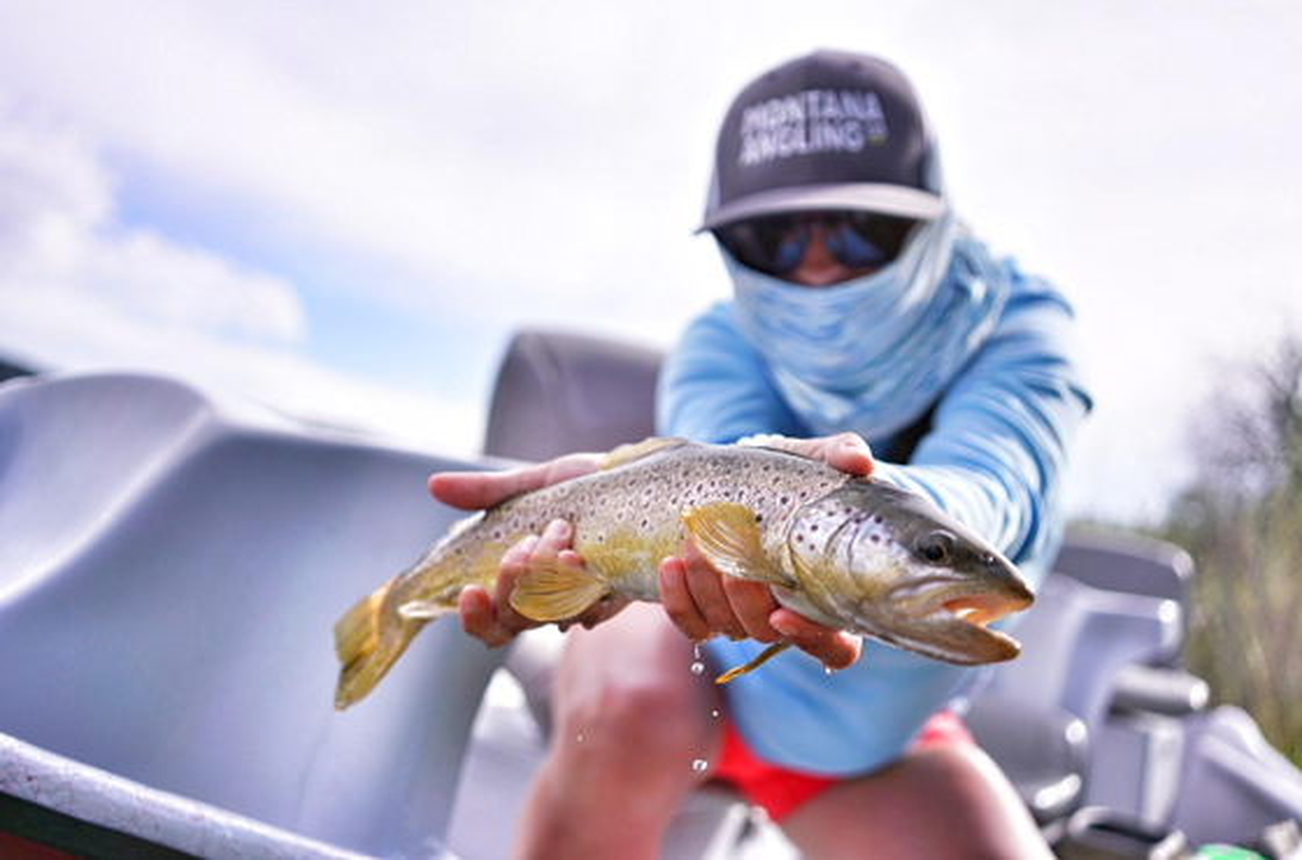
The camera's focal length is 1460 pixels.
the brown trout estimated length: 357 mm
the gray baseball cap width across: 154 mm
the gray baseball cap depth: 1038 mm
the dark sunglass lens at (766, 245) tip-to-tip length: 67 mm
nearest to cam (the face covering|the brown trout): the brown trout
